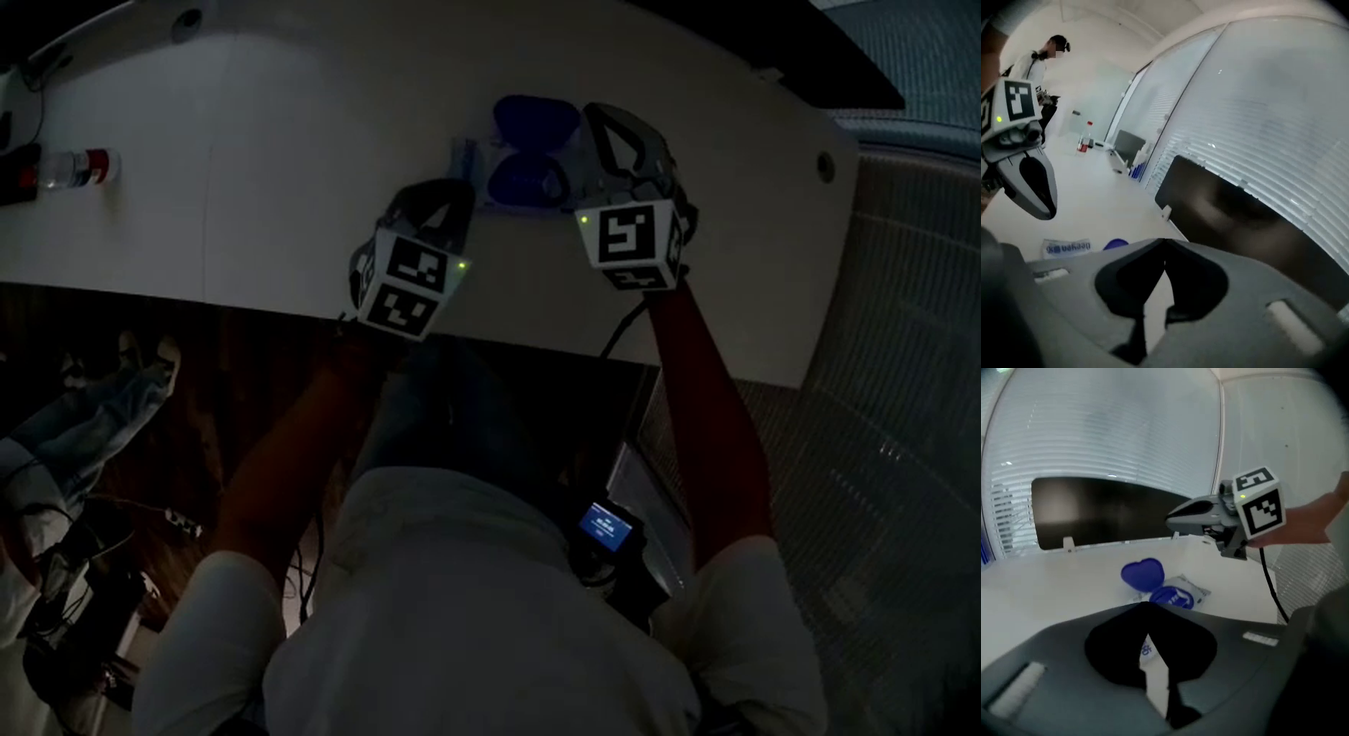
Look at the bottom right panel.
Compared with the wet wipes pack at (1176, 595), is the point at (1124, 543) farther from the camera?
yep
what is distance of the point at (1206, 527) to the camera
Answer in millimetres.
162 mm
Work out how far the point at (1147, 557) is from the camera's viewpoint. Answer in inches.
15.6 in
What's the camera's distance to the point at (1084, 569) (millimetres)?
254 mm
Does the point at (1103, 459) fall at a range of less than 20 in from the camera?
yep
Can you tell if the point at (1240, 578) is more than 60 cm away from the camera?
nope
